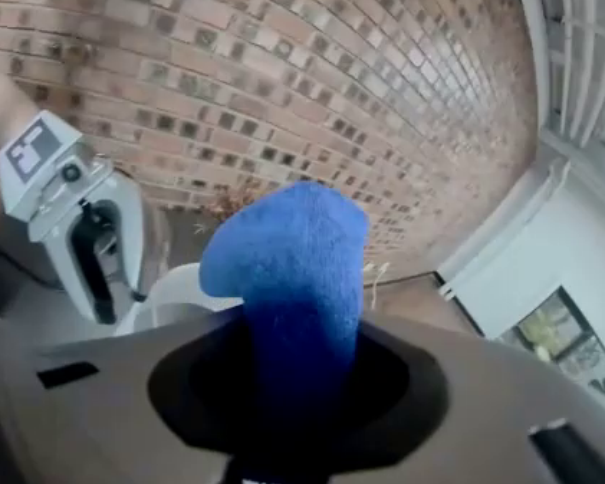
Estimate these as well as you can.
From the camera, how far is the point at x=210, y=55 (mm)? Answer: About 378 mm from the camera.
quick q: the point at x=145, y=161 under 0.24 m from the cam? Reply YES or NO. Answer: NO
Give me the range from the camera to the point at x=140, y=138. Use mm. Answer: Around 468 mm.
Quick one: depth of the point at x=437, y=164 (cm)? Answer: Approximately 109.4 cm.
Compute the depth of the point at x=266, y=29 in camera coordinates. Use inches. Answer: Close to 14.6 in.
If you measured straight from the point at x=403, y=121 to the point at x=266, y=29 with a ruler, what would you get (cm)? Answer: My estimate is 64.8 cm.
